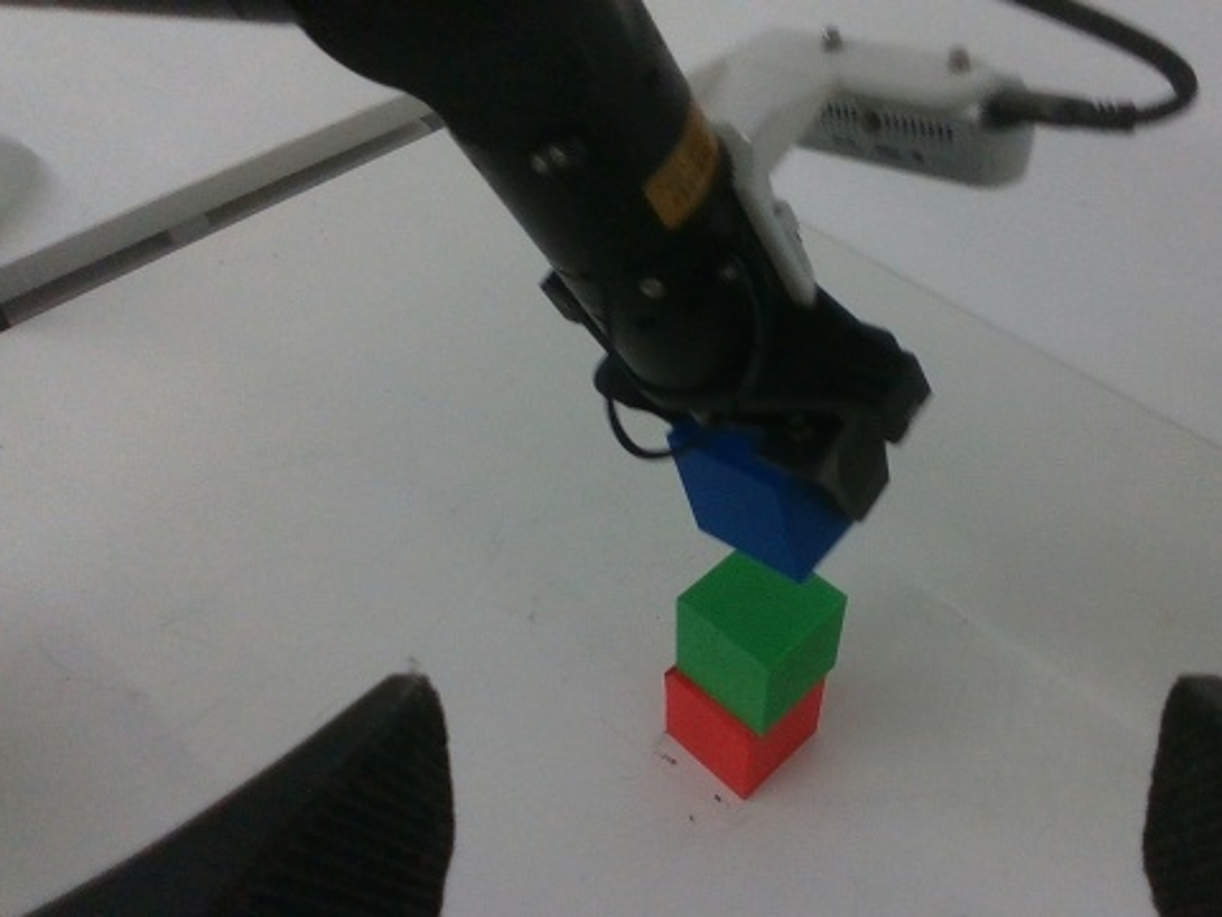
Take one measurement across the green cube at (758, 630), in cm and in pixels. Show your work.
Actual size ≈ 6.6 cm
Endpoints: (699, 581), (817, 679)
Size in pixels = √((817 − 699)² + (679 − 581)²) = 153 px
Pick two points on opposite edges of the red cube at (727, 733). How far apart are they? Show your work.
Actual size ≈ 6.3 cm
Endpoints: (668, 728), (805, 740)
Size in pixels = √((805 − 668)² + (740 − 728)²) = 138 px
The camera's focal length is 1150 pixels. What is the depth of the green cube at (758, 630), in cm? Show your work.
Distance from the camera = focal length × actual size / size in pixels = 1150 × 6.6 / 153 = 49.6 cm
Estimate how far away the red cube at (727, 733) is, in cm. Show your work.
Distance from the camera = focal length × actual size / size in pixels = 1150 × 6.3 / 138 = 52.5 cm
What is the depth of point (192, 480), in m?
0.620
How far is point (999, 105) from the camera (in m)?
0.305
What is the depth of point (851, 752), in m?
0.533
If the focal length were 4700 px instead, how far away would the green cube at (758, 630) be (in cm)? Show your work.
Distance from the camera = focal length × actual size / size in pixels = 4700 × 6.6 / 153 = 202.7 cm
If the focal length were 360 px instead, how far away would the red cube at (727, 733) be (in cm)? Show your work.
Distance from the camera = focal length × actual size / size in pixels = 360 × 6.3 / 138 = 16.4 cm
